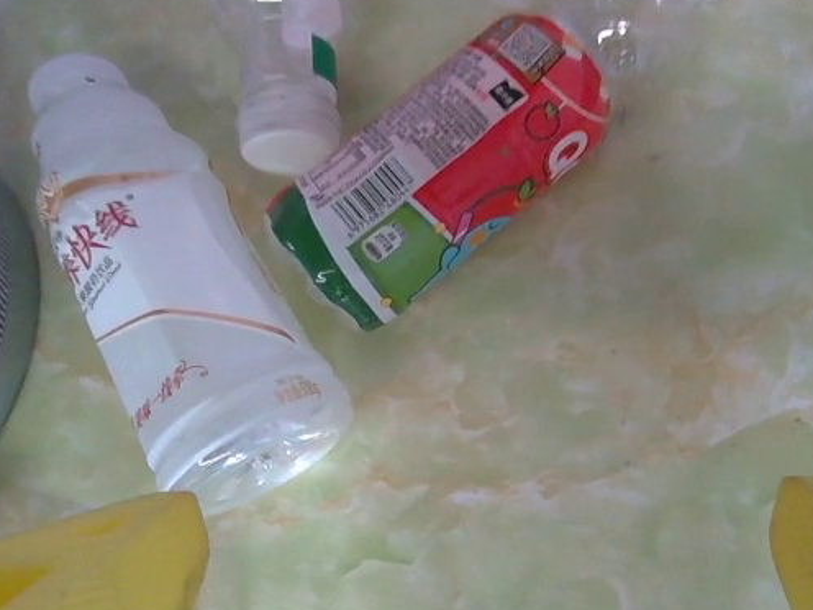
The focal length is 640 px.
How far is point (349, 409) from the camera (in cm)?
23.1
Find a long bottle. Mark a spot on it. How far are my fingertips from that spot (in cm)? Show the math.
Where the fingertips would meet: pixel (487, 515), depth ≈ 9.3 cm
Long bottle: pixel (235, 404), depth ≈ 19.7 cm
Ahead = object depth - fingertip depth = 19.7 - 9.3 = 10.4 cm
Right of the fingertips ≈ -7.6 cm
Down from the fingertips ≈ 0.7 cm
Distance = √(ahead² + right² + down²) = √(10.4² + (-7.6)² + 0.7²) = 12.9 cm
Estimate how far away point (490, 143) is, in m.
0.21
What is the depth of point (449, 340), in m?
0.26
